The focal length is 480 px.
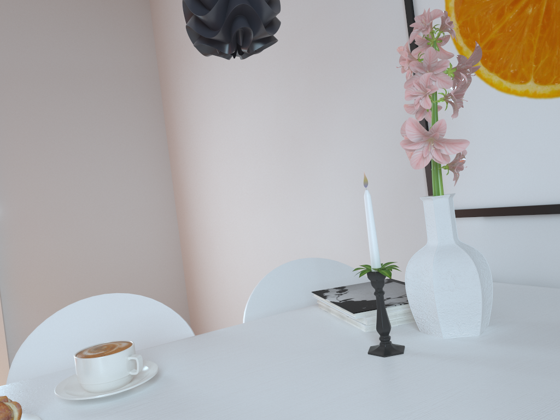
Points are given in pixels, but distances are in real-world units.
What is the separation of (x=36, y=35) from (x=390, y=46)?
7.97ft

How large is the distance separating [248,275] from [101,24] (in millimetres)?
1963

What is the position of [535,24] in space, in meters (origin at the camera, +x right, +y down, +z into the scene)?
(0.59, -0.39, 1.05)

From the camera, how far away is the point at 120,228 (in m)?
3.17

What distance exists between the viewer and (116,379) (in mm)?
746

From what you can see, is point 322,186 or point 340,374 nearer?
point 340,374

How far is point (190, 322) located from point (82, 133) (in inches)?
57.0

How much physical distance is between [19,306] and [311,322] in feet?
7.97

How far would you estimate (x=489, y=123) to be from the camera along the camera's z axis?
3.86 feet

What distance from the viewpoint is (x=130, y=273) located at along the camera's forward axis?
10.5 feet

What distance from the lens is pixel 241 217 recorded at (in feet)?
8.08

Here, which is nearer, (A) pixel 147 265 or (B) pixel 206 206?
(B) pixel 206 206

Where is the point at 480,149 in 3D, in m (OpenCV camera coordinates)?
(0.53, -0.14, 1.21)

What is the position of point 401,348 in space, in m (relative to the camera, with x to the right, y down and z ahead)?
(0.22, 0.23, 0.79)

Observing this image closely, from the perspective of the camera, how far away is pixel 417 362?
0.73 metres

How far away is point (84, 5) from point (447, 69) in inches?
114

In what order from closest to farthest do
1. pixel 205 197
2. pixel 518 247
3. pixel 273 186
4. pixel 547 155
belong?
pixel 547 155, pixel 518 247, pixel 273 186, pixel 205 197

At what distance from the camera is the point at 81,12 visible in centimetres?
312

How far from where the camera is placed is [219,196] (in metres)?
2.67

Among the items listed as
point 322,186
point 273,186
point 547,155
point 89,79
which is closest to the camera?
point 547,155

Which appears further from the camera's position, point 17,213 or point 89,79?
point 89,79

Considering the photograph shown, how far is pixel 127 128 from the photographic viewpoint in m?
3.23

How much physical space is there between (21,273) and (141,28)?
1.77 m
